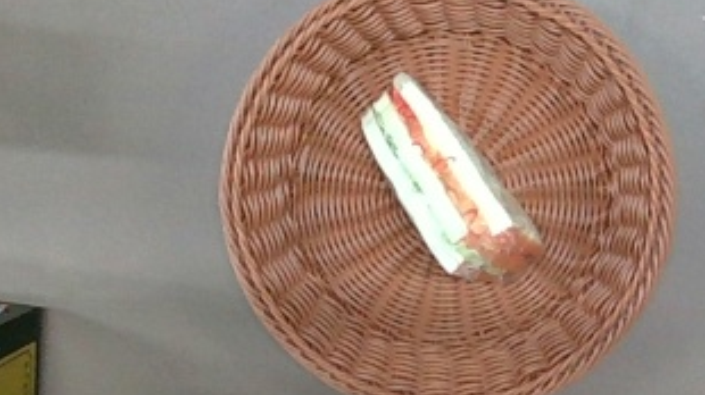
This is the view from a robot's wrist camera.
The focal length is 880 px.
width of the round reddish-brown wicker basket = 29.1 centimetres
farther from viewpoint the sandwich vs the round reddish-brown wicker basket = the round reddish-brown wicker basket
